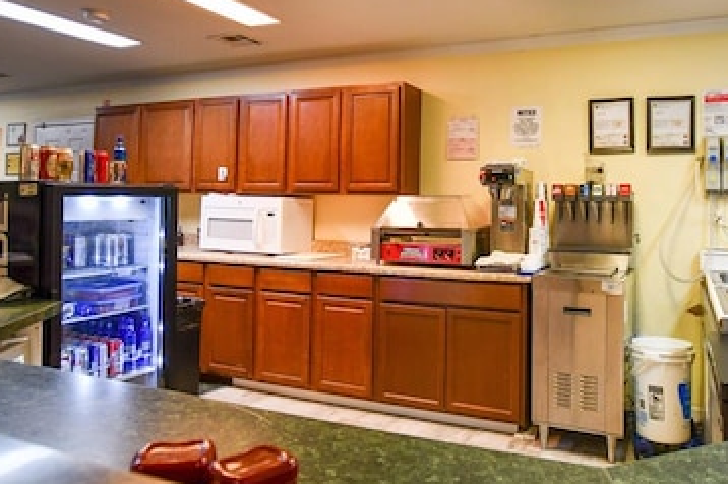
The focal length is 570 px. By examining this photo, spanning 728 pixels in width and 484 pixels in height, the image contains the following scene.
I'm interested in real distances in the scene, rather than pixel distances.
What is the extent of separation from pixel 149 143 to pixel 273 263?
1.90m

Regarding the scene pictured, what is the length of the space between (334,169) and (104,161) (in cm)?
177

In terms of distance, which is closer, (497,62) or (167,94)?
(497,62)

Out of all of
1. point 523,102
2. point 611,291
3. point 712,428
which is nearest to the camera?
point 712,428

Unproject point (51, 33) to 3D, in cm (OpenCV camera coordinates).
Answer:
(-218, -149, 418)

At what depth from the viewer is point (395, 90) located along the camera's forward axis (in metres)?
3.93

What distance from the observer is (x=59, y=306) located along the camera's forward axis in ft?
7.35

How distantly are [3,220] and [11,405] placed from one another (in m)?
1.47

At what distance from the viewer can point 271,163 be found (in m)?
4.51

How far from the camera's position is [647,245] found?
3.48 metres

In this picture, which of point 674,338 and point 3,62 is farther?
point 3,62

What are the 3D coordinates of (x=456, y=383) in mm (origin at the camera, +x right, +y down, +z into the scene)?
(566, 820, 3439)

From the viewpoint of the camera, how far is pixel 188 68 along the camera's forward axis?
5.10 metres

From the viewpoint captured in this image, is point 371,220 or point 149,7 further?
point 371,220

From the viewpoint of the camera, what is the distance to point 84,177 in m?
2.69

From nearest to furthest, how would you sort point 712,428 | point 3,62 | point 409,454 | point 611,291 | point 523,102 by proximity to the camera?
1. point 409,454
2. point 712,428
3. point 611,291
4. point 523,102
5. point 3,62

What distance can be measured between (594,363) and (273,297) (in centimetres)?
214

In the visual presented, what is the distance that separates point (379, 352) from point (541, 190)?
58.8 inches

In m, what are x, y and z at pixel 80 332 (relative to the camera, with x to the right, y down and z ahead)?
(-1.40, 0.43, 3.13)

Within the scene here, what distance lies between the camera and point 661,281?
11.3 feet

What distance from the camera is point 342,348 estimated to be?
3.82 m

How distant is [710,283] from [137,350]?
9.64ft

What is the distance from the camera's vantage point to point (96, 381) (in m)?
1.38
